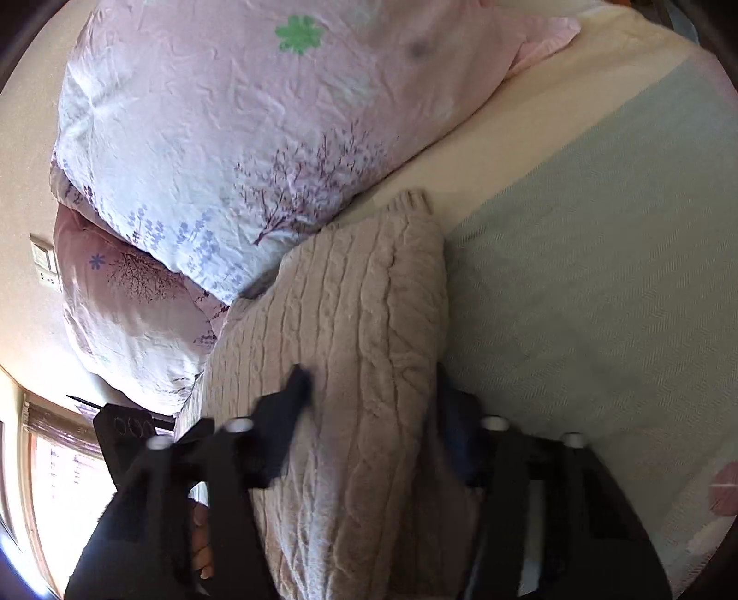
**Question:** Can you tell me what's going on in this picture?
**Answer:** A black gripper is over a beige cable-knit garment on a bed, with two floral-print pillows nearby and a bright window at the lower left.

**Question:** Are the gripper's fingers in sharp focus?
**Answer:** No, they look blurry

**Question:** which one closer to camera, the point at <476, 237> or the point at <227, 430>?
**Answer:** point at <227, 430>

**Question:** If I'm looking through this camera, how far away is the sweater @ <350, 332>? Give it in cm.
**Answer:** 11.1

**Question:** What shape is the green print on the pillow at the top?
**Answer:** A flower with rounded petals

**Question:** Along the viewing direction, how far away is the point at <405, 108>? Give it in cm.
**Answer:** 13.1

